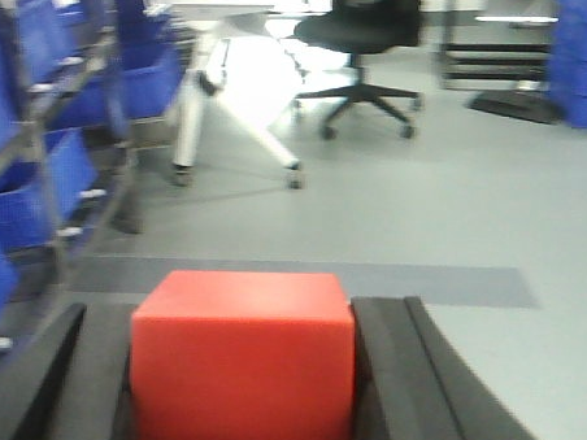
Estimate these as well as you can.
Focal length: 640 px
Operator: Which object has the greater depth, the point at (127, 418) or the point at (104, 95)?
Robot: the point at (104, 95)
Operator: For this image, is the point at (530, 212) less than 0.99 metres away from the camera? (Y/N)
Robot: N
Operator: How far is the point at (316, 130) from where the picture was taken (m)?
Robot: 3.00 metres
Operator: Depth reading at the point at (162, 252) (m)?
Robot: 2.08 metres
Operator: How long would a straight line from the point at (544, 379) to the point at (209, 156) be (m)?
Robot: 1.63 metres
